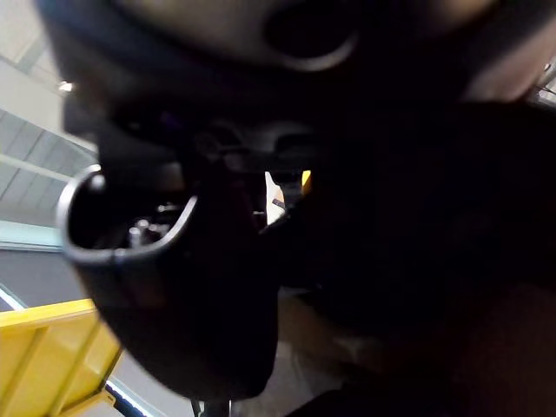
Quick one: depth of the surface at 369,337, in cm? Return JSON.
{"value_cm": 6.6}
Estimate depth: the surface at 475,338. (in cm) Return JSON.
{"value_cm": 5.3}
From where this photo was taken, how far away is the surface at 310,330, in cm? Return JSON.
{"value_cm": 7.1}
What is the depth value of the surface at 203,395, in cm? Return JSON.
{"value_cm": 5.8}
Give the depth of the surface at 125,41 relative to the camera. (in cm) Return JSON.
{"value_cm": 3.8}
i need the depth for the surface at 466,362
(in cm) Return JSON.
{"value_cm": 5.2}
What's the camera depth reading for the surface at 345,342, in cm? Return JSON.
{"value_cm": 6.9}
